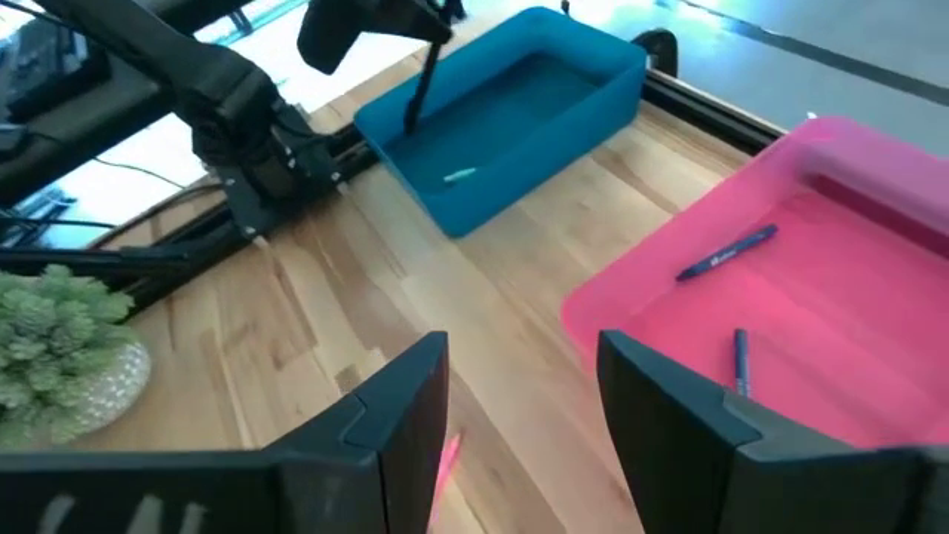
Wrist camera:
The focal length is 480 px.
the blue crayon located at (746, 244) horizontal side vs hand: right
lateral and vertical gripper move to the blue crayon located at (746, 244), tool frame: right 19.3 centimeters, then down 5.8 centimeters
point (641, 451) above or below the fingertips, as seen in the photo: below
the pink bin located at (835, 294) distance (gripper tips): 33.2 centimeters
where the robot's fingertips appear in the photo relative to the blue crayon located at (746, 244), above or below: below
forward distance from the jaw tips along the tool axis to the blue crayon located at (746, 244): 26.0 centimeters
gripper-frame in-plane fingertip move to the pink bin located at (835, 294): right 23.9 centimeters, then down 8.1 centimeters
